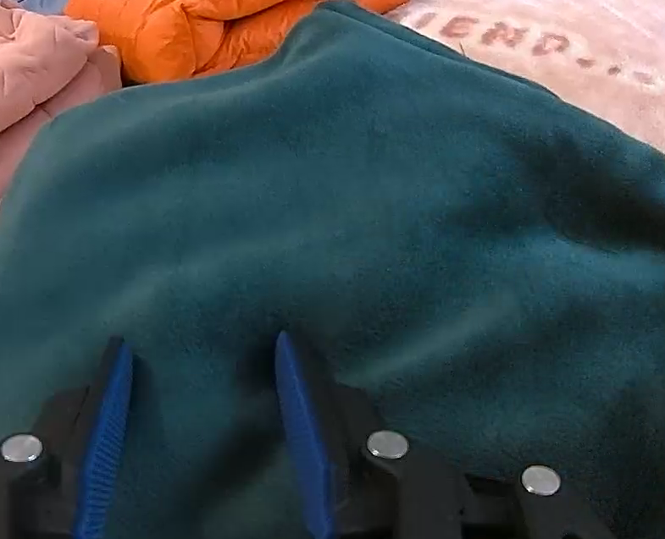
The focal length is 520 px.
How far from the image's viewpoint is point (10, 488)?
0.061 metres

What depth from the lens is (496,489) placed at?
8.2 cm

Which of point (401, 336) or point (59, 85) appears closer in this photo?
point (401, 336)

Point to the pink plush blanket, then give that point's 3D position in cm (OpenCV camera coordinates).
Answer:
(626, 23), at (23.2, -16.9, 31.4)

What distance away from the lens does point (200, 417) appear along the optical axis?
111 mm

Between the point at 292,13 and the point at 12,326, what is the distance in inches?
11.85

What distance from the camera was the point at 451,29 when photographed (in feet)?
1.110

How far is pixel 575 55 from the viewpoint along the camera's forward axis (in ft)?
0.980

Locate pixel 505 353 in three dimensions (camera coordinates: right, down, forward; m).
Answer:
(0.042, 0.020, 0.120)

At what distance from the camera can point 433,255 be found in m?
0.135

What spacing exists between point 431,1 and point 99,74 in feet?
0.864

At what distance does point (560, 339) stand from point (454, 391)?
31mm

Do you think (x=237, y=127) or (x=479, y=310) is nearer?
(x=479, y=310)

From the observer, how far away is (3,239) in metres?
0.138

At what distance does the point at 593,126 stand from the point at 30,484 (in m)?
0.172

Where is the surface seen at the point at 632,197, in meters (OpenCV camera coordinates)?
(0.093, -0.019, 0.140)

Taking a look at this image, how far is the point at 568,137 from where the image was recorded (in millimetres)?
147

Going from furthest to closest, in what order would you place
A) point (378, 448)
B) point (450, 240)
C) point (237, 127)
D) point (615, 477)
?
point (237, 127)
point (450, 240)
point (615, 477)
point (378, 448)
